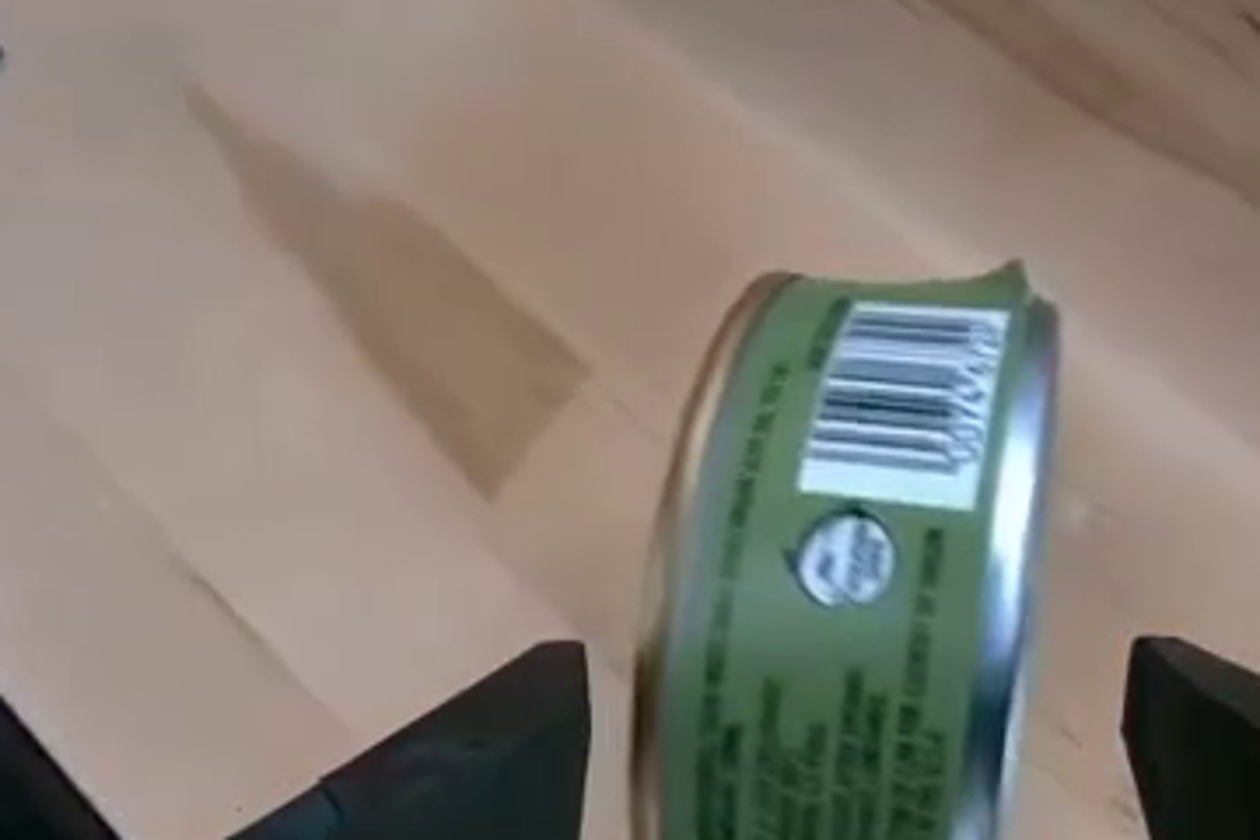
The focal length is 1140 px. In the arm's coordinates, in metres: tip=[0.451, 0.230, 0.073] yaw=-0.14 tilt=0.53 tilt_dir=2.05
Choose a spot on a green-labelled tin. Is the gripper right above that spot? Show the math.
Green-labelled tin: pixel (852, 649)
Where the gripper would land: (874, 690)
Gap right in the picture ≈ -0.001 m
Gap up in the picture ≈ 0.004 m
Picture right, in the arm's axes = (cos(yaw), sin(yaw)) = (cos(-0.14), sin(-0.14)) = (0.990, -0.140)
Picture up, in the arm's axes = (-sin(yaw), cos(yaw)) = (0.140, 0.990)
Move = gap right × picture right + gap up × picture up = -0.001 × (0.990, -0.140) + 0.004 × (0.140, 0.990) = (0.000, 0.004) m
Goal = tip + move = (0.451, 0.230) + (0.000, 0.004) = (0.451, 0.234) m
Distance to move = √(0.000² + 0.004²) = 0.004 m
Lined up (within 0.02 m)? 0.004 < 0.02, so yes
